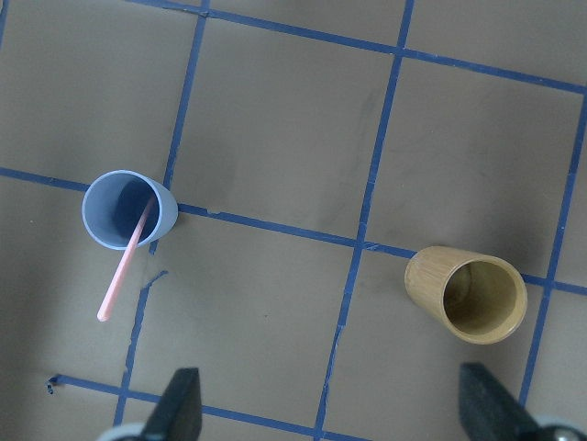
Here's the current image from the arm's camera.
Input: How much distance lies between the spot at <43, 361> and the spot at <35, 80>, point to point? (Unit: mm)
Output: I'd say 348 mm.
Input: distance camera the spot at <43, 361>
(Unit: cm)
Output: It's about 53 cm away.
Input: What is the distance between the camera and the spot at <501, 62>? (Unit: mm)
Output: Looks like 514 mm.
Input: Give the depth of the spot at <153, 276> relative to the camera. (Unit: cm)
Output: 52 cm.
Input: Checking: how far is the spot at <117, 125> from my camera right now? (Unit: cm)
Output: The spot at <117, 125> sits about 52 cm away.
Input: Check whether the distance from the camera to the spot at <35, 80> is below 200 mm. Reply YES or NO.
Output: NO
